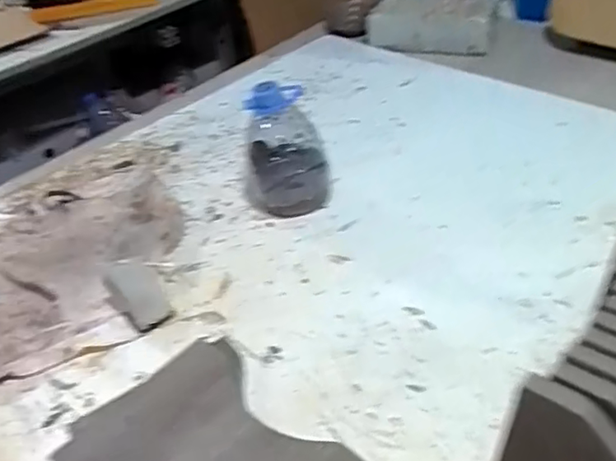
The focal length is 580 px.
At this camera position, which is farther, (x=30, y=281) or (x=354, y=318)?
(x=30, y=281)

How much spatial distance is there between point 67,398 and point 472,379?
0.349 m

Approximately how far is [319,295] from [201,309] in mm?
119

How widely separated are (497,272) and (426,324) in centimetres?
10.3

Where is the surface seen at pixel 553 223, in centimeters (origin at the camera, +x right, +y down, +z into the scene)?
(26.5, -0.8, 62.6)

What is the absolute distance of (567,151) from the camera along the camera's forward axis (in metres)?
0.698

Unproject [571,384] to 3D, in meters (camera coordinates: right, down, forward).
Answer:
(0.137, 0.080, 0.301)

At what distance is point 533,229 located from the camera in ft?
2.041

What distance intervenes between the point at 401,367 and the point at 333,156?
13.63 inches

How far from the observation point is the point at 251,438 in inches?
16.60

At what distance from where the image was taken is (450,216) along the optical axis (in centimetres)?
64.4

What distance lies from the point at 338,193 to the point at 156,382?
0.326 metres

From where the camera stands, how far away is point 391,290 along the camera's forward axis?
56.8 cm

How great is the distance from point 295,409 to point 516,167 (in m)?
0.406

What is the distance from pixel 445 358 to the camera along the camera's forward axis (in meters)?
0.500

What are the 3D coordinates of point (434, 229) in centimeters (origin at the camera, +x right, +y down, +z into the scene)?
(13.8, -0.1, 63.1)

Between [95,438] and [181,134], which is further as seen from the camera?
[181,134]

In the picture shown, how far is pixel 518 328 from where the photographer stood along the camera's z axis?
1.684 ft

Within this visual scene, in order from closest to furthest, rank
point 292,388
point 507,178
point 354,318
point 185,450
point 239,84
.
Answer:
point 185,450 < point 292,388 < point 354,318 < point 507,178 < point 239,84

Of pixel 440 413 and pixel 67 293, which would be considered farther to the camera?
pixel 67 293

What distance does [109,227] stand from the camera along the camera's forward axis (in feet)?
2.235

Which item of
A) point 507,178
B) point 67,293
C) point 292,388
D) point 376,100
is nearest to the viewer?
point 292,388

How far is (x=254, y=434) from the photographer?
42.4cm
